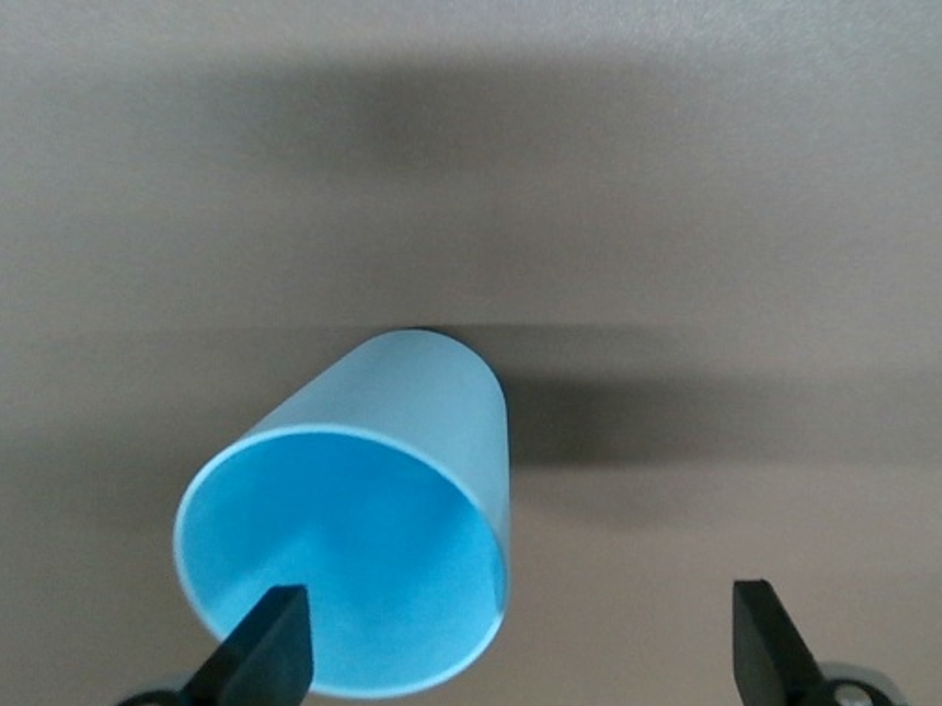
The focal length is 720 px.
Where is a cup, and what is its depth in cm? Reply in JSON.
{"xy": [387, 545], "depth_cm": 22.1}
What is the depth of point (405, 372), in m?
0.190
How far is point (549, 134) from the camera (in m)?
0.205
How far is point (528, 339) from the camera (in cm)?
22.9
